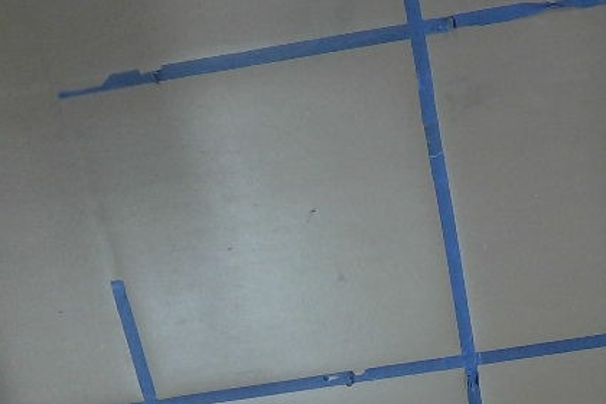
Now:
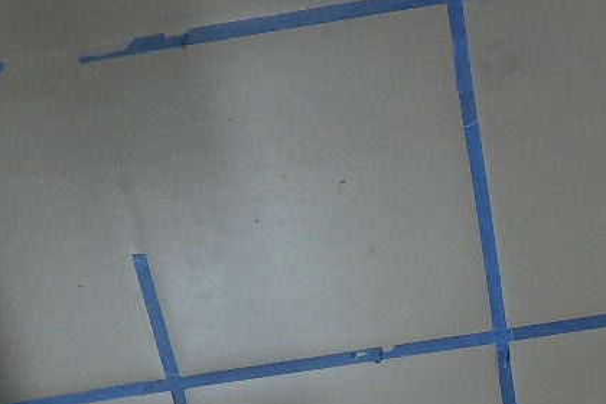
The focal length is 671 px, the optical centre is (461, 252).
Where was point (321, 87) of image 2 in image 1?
[290, 120]
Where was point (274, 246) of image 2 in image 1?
[247, 273]
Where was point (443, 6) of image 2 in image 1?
[407, 41]
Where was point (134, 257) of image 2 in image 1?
[113, 284]
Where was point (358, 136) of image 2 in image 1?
[327, 167]
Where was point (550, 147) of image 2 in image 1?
[514, 177]
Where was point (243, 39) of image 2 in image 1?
[214, 74]
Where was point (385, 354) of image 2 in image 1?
[357, 377]
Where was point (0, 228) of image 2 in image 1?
out of view
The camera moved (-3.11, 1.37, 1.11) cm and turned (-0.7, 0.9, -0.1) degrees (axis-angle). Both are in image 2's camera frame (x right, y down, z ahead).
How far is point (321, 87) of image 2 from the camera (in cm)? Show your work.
Match in image 1: (290, 120)
Lens distortion: small
With the camera's turn undone = (290, 120) rotated by (0.7, -0.9, 0.1) degrees = (279, 111)
Parallax in x = 279 - 321 = -42 px
Pixels from centre = 279 - 461 = -182 px
Depth = (focal length * move right - pixels from centre * move ahead) / parallax = (671 * (-3.11) - (-182) * 1.11) / (-42) = (-2086.81 - (-202.02)) / (-42) = -1884.79 / (-42) = 44.9 cm
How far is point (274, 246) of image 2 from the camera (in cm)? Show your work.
Match in image 1: (247, 273)
Lens distortion: small
With the camera's turn undone = (247, 273) rotated by (0.7, -0.9, 0.1) degrees = (235, 264)
Parallax in x = 235 - 274 = -39 px
Pixels from centre = 235 - 461 = -226 px
Depth = (focal length * move right - pixels from centre * move ahead) / parallax = (671 * (-3.11) - (-226) * 1.11) / (-39) = (-2086.81 - (-250.86)) / (-39) = -1835.95 / (-39) = 47.1 cm
